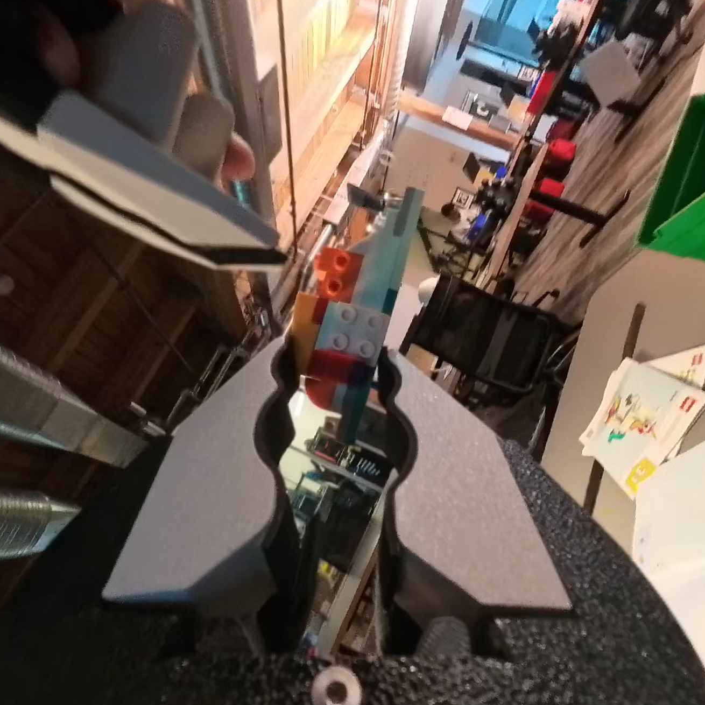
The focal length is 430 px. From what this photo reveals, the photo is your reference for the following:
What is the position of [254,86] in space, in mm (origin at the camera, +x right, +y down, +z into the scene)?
(-653, -1700, 3001)

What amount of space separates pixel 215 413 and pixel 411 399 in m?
0.047

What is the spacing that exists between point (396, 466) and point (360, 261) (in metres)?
0.065

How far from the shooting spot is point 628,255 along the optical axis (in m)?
2.826

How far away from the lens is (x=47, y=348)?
2.924 metres

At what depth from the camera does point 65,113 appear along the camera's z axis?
115 mm

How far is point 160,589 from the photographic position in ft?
0.195

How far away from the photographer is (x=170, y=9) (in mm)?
135

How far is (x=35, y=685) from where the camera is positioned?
0.048 metres

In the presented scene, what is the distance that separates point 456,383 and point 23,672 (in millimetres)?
2574

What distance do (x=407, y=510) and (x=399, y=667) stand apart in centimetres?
2.8

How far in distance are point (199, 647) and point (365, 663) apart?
0.075 feet

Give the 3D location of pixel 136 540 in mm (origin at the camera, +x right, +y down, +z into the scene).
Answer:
(-36, 32, 67)

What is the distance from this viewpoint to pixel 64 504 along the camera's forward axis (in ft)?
9.860

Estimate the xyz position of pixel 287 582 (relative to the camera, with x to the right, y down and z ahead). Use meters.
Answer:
(-0.012, 0.043, 0.075)

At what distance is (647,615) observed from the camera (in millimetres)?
60

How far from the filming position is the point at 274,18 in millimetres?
4172
